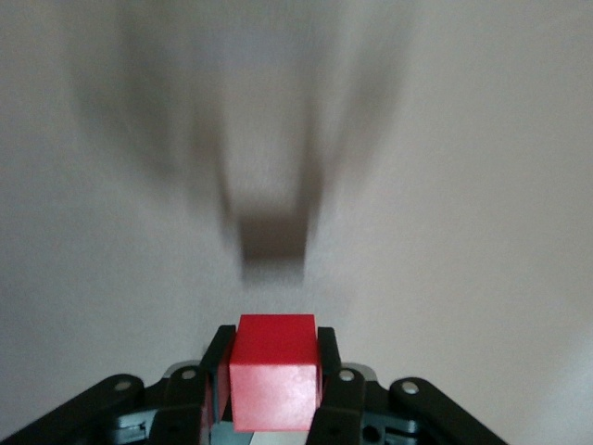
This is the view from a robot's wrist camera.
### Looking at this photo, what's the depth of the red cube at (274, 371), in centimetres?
roughly 13.1 centimetres

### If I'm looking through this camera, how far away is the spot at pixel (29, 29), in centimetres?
roughly 14.8 centimetres

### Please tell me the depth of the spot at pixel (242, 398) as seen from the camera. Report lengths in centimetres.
roughly 13.4 centimetres

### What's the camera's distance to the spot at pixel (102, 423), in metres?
roughly 0.097 metres

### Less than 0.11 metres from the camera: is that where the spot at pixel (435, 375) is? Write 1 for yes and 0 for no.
0

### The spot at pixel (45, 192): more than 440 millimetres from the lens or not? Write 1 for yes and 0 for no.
0

